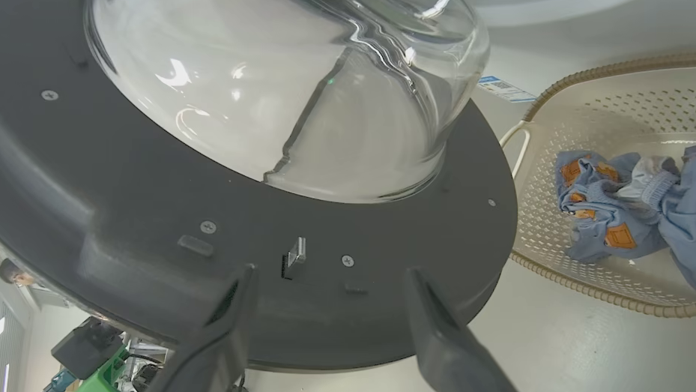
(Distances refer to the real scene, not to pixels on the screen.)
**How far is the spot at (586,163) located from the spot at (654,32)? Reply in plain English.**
In the real scene, the spot at (586,163) and the spot at (654,32) are separated by 0.139 metres, point to point.

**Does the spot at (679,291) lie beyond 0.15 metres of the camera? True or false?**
True.

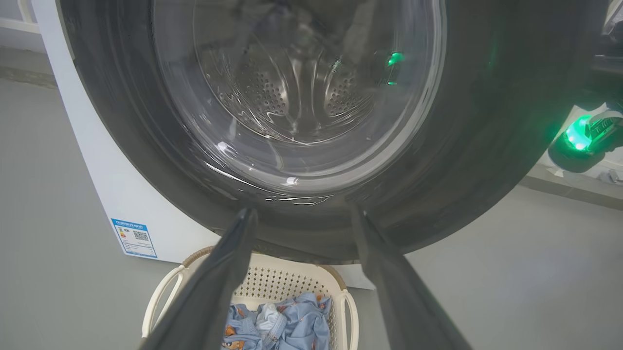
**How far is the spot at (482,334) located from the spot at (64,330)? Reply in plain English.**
In the real scene, the spot at (482,334) and the spot at (64,330) are separated by 0.817 metres, point to point.

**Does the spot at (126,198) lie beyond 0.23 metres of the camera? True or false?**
True.

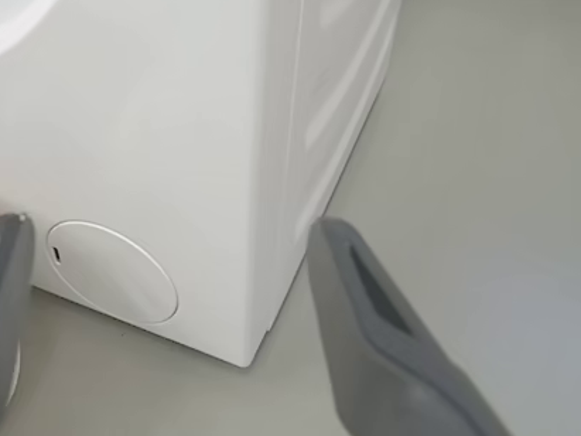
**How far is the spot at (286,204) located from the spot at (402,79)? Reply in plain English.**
In the real scene, the spot at (286,204) and the spot at (402,79) are separated by 0.389 metres, point to point.

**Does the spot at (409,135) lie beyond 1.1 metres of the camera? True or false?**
False.

